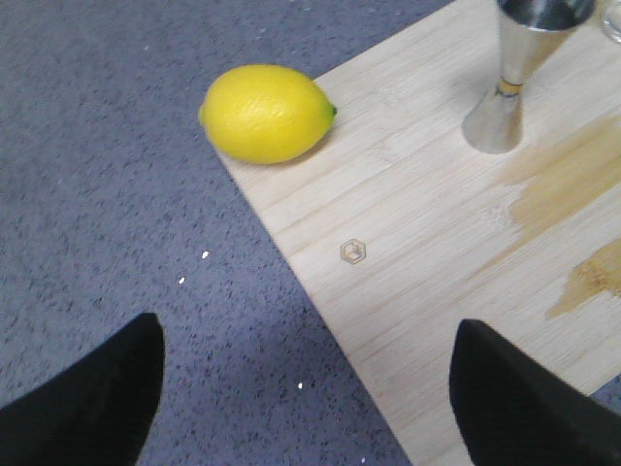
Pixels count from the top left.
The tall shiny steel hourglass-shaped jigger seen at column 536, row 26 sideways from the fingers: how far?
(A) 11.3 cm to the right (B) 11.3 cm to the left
A
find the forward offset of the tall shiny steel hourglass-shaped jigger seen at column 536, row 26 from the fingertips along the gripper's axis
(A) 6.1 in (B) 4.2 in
A
